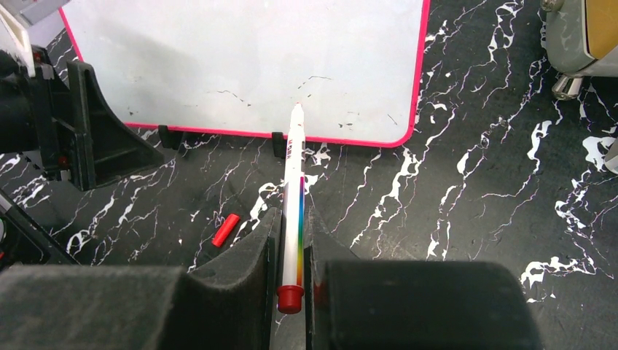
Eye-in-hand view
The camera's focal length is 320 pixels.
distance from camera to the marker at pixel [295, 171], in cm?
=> It's about 15.5 cm away.
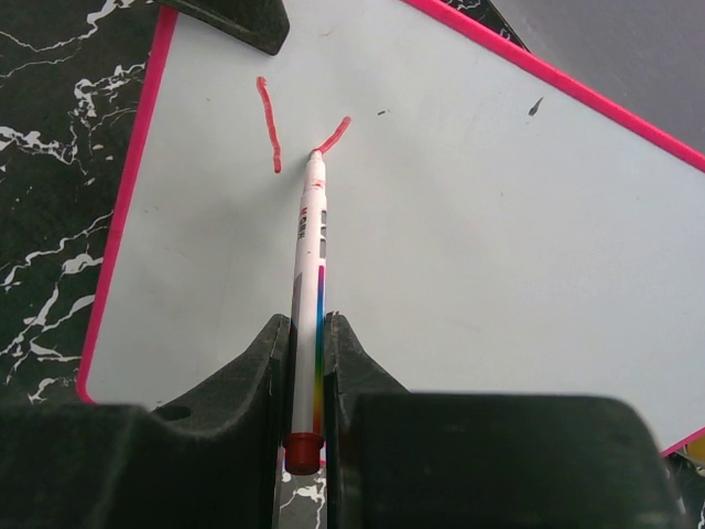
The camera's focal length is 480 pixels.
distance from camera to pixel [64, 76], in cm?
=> It's about 35.7 cm away.
